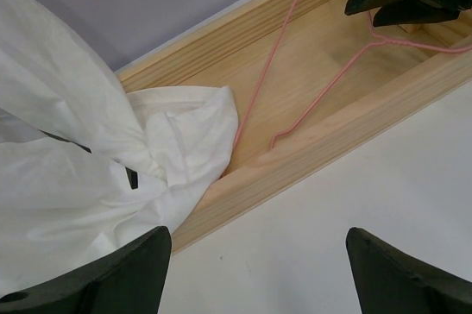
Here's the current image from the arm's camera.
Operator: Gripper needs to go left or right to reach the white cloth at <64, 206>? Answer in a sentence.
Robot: In this image, the white cloth at <64, 206> sits on the gripper's left.
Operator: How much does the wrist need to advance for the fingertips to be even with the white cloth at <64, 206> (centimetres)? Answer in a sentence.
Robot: Along the tool axis, the white cloth at <64, 206> sits beyond the tool tip by 8.7 centimetres.
